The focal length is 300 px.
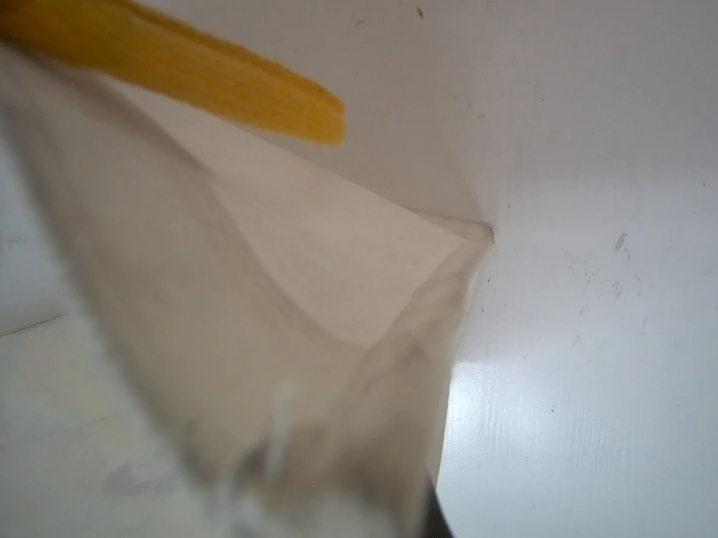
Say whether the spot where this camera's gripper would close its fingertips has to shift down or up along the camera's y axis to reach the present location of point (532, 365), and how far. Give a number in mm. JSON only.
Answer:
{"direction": "down", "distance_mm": 22}

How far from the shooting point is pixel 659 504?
209 millimetres

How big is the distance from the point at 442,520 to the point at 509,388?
21.0 cm

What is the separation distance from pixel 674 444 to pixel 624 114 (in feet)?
0.758

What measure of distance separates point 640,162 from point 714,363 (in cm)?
14.4

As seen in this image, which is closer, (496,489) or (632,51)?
(632,51)

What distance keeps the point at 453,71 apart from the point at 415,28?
4.8cm

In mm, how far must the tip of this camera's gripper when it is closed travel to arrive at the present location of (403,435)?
148

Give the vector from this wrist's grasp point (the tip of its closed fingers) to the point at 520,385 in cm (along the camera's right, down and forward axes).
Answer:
(12.1, 3.8, 13.8)

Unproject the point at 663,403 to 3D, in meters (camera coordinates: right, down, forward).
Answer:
(0.226, 0.093, 0.204)

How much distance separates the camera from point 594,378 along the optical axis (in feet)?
0.712

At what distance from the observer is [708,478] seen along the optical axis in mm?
199

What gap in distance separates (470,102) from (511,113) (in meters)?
0.032

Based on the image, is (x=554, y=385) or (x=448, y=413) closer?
(x=554, y=385)

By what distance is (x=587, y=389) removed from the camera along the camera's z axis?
219 mm

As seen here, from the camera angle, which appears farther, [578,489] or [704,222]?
[578,489]

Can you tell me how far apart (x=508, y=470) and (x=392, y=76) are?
319 mm

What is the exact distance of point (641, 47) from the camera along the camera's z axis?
0.197 m

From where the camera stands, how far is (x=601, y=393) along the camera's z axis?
0.216 metres

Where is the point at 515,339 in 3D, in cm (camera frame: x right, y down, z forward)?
(12.6, 5.2, 23.2)

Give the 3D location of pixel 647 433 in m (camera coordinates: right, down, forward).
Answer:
(0.218, 0.116, 0.209)

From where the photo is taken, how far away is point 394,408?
23.0cm

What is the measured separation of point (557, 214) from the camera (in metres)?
0.217

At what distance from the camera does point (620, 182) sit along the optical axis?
0.204 metres
